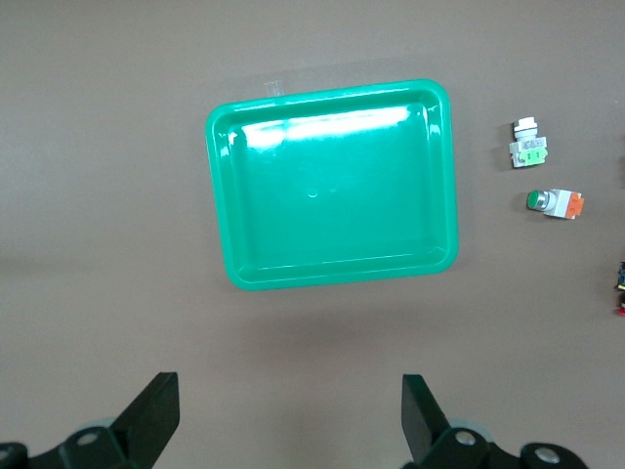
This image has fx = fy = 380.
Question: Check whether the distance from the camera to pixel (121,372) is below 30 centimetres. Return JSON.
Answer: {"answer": false}

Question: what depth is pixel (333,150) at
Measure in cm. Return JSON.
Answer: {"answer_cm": 54.0}

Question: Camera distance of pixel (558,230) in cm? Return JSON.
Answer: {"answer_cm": 54.6}

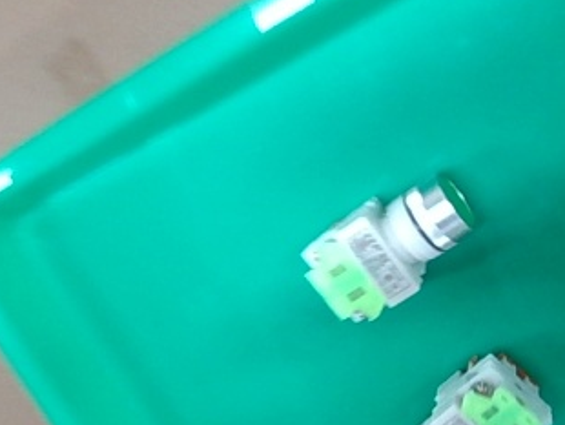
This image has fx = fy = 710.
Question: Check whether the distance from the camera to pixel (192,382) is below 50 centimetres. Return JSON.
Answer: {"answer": true}

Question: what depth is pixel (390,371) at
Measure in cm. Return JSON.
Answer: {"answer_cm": 31.5}

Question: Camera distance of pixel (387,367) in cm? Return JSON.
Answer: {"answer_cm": 31.5}

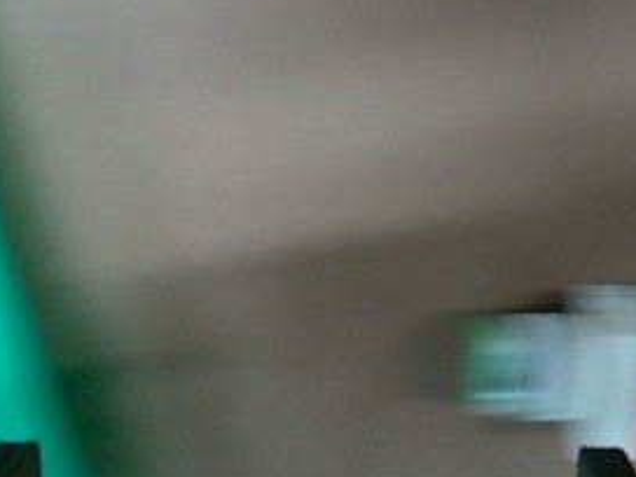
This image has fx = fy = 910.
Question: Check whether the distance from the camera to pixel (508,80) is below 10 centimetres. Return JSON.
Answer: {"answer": false}

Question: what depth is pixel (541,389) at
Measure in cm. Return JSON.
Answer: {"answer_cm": 23.7}

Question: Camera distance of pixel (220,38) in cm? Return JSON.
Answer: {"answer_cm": 23.1}

